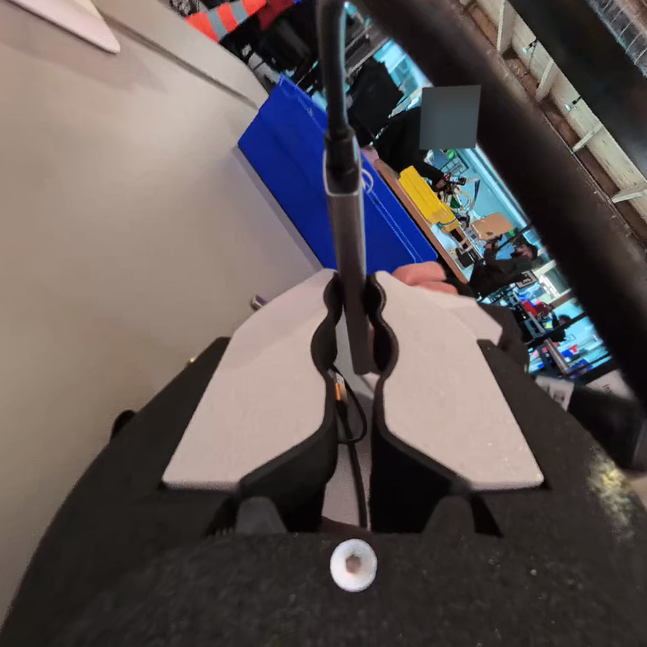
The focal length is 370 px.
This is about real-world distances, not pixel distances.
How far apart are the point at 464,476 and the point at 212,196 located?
1.195 ft

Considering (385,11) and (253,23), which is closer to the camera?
(385,11)

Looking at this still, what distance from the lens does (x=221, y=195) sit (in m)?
0.383

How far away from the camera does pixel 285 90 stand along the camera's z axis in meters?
0.456

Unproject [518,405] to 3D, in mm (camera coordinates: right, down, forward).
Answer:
(40, 16, 73)

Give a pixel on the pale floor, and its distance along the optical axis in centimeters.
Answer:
(58, 244), 21.4 centimeters

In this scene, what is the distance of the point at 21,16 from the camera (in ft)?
0.996

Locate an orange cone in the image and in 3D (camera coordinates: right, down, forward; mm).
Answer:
[232, 15], at (-415, -1458, 1741)

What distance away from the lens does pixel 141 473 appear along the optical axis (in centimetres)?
6.9

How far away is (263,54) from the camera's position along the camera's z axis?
104.80 inches

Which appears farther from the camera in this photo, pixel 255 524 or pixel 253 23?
pixel 253 23

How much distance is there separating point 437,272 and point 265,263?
6.62 inches

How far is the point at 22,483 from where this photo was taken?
14.8cm

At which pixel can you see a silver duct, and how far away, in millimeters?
(637, 61), 2741 millimeters

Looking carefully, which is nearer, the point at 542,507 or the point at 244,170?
the point at 542,507

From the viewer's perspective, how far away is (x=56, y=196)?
0.230m

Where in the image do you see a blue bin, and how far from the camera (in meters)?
(299, 167), 0.456 meters

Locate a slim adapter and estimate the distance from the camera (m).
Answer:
[350,244], 0.106 m

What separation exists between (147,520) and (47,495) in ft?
0.390

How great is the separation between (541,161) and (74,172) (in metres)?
0.288

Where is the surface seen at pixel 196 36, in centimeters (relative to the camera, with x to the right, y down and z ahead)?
(-21.1, -49.4, 63.9)

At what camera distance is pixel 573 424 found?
2.70 inches
